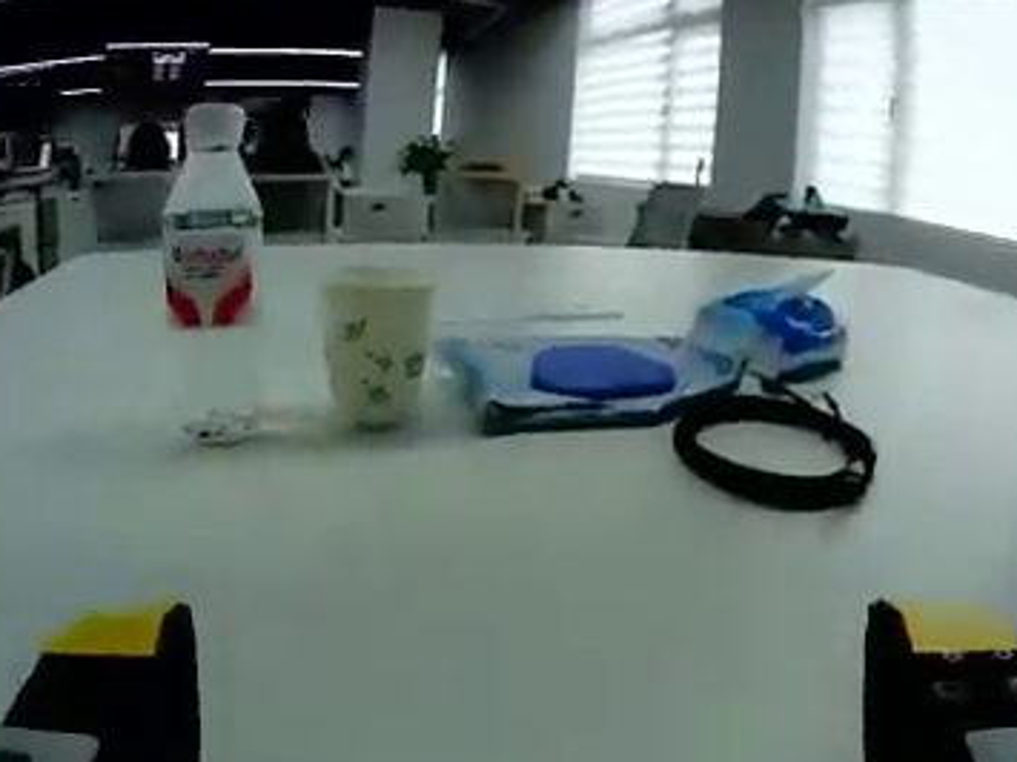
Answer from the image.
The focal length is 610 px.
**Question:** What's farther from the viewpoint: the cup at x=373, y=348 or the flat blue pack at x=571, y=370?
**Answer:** the flat blue pack

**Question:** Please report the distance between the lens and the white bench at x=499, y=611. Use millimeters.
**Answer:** 207 mm

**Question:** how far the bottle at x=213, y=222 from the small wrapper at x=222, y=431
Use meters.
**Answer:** 0.266 m

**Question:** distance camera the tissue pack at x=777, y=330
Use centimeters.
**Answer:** 48.8 cm

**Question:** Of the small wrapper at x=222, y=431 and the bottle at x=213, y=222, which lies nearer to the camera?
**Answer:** the small wrapper

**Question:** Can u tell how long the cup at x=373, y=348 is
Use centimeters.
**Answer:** 9.1 cm

